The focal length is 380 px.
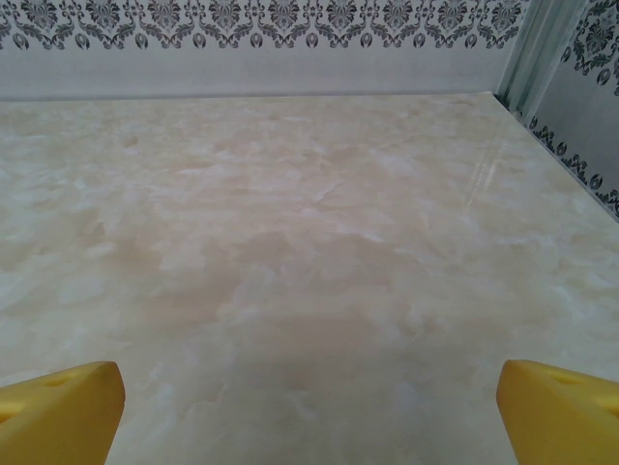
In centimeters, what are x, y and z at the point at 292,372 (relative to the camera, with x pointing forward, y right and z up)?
(18.6, -0.8, -6.7)

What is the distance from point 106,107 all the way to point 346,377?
35.1 centimetres

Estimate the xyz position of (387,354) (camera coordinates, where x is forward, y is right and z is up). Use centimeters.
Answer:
(19.5, 4.0, -6.0)

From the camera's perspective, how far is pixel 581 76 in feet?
1.242

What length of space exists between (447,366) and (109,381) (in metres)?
0.158

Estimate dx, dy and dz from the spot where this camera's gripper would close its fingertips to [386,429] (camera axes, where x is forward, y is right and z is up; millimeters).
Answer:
(75, 34, -51)

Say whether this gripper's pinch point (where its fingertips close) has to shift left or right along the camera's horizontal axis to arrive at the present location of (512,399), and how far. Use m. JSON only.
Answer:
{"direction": "right", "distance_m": 0.047}

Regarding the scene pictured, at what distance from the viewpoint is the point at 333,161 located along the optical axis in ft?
1.046

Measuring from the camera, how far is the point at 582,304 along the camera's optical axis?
0.220 metres

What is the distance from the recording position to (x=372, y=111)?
38.3 cm

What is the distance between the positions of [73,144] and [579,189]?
0.422 m

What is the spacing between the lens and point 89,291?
8.55 inches

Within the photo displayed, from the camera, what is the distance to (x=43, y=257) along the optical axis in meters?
0.235

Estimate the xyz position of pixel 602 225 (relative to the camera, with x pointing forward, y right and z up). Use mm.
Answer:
(271, 210, 8)

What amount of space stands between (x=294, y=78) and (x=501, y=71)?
0.247 metres

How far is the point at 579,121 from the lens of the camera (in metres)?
0.383

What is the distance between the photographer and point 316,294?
0.722ft

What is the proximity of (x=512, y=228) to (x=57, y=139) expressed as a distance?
0.378 m

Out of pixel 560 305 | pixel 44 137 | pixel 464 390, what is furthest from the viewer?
pixel 44 137

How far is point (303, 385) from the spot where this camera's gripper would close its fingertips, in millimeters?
96

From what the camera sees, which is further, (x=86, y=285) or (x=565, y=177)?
(x=565, y=177)

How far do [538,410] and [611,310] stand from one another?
0.187 meters

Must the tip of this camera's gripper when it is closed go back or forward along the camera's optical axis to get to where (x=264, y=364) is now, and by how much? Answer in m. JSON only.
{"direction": "forward", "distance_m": 0.096}

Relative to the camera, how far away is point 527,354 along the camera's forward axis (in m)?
0.197

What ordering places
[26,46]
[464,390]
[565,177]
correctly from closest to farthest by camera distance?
[464,390] < [565,177] < [26,46]

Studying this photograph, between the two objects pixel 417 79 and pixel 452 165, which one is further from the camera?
pixel 417 79

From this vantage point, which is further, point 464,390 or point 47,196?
point 47,196
